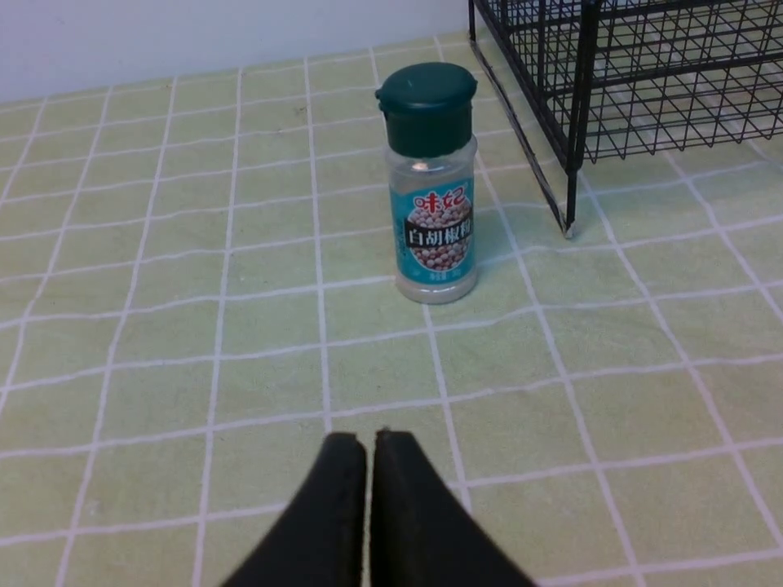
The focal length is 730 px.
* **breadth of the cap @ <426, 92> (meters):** 0.03
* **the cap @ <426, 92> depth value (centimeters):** 28
